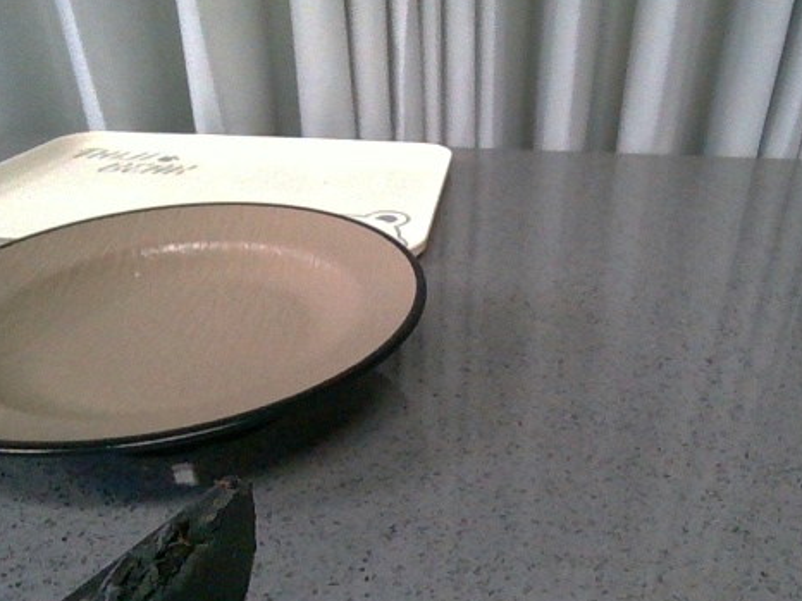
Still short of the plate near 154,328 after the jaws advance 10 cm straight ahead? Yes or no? yes
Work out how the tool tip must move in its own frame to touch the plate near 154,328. 15.8 cm to the left, then 8.9 cm down, then 21.5 cm forward
